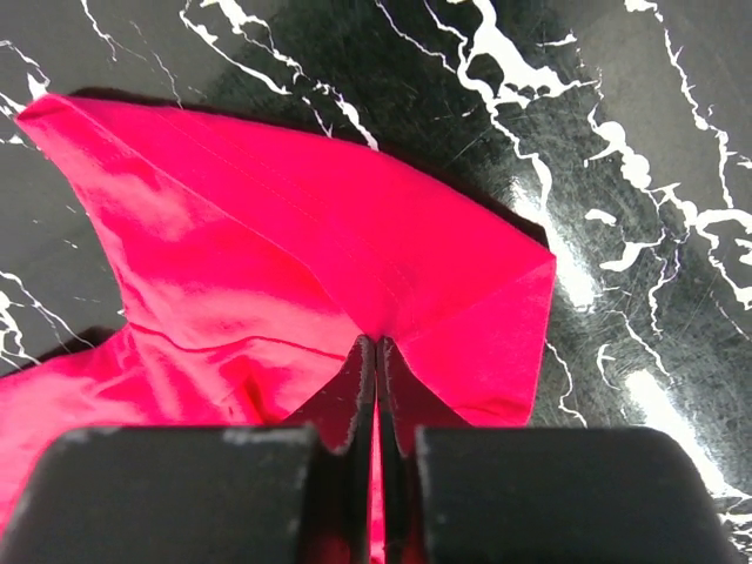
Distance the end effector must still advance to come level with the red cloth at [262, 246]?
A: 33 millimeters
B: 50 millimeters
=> B
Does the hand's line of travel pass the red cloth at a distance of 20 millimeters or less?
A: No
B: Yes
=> A
